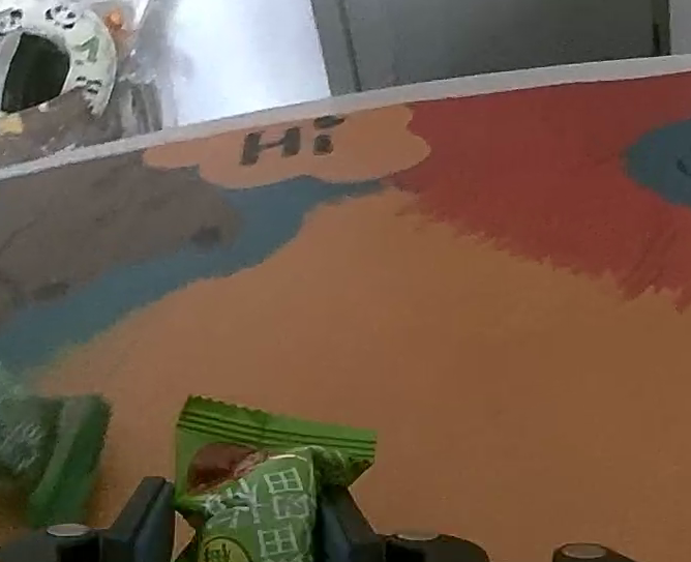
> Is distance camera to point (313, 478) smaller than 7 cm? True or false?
false
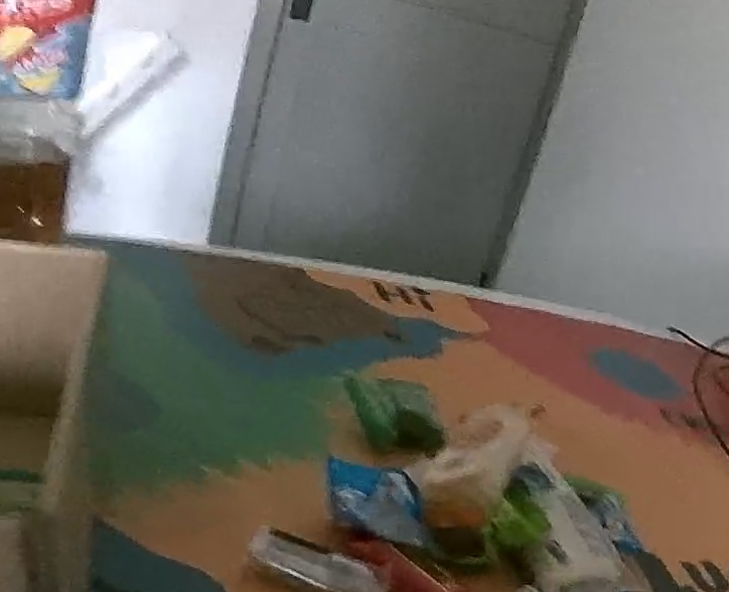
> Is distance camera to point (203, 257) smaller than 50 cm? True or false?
false
